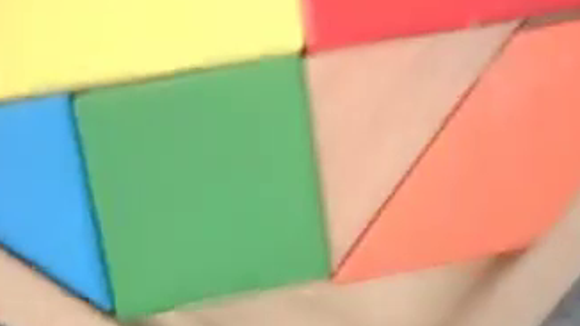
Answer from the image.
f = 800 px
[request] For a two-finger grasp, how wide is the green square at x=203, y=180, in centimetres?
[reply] 3.6
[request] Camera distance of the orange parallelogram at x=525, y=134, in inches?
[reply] 5.1
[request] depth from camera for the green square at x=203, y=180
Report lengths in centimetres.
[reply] 12.7
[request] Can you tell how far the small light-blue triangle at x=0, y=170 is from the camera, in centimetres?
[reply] 12.4
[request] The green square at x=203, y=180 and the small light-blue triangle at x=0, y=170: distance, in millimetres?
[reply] 31
